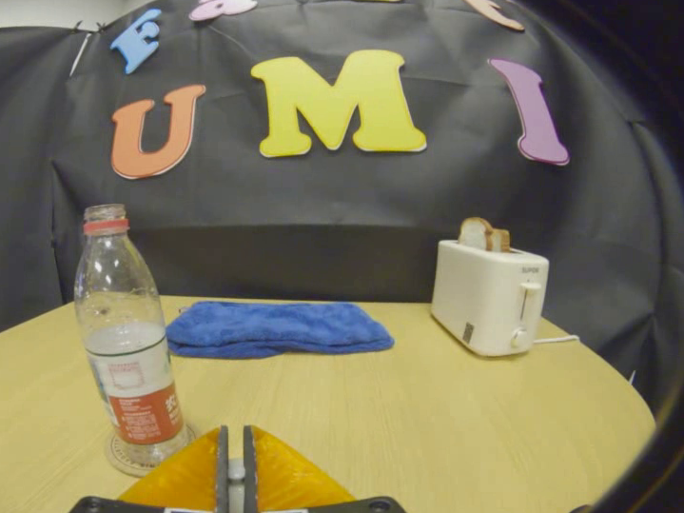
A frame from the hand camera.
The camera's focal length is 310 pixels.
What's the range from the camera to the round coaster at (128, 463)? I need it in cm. About 14.9 cm from the camera.
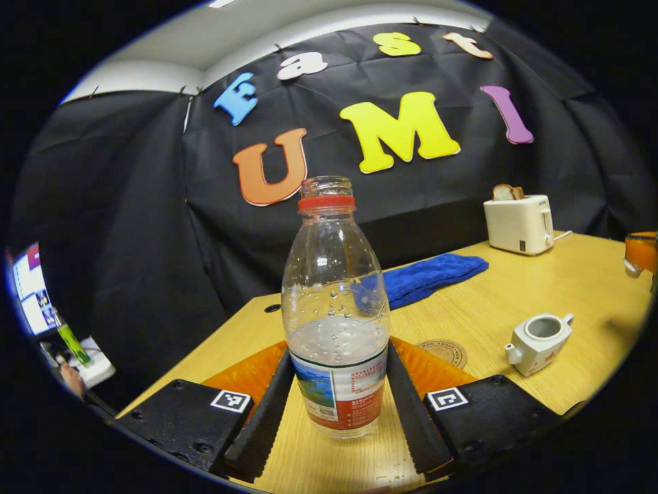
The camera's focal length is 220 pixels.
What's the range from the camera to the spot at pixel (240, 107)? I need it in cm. About 65.5 cm from the camera.
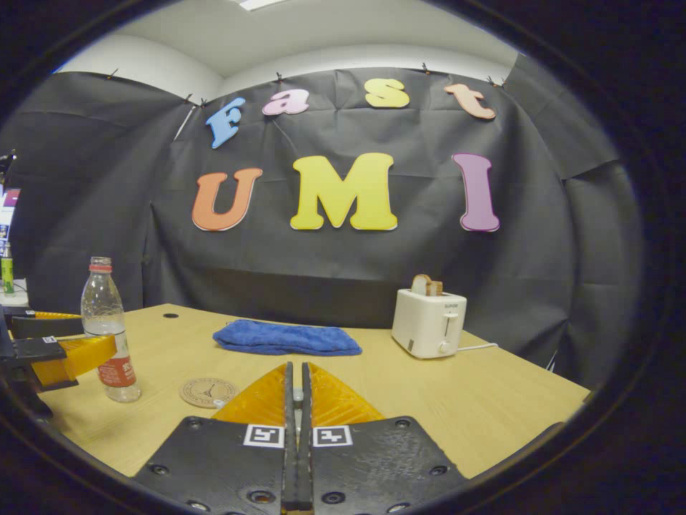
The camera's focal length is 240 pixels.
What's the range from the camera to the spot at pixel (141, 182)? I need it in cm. About 65.4 cm from the camera.
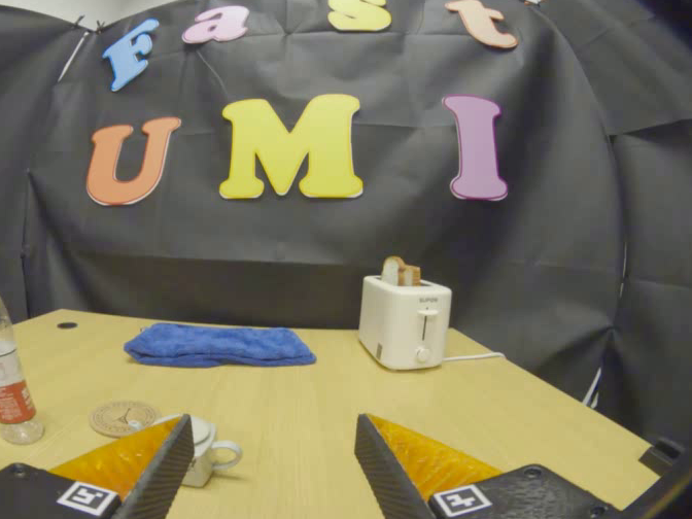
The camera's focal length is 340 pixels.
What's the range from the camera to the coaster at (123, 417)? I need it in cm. About 30.3 cm from the camera.
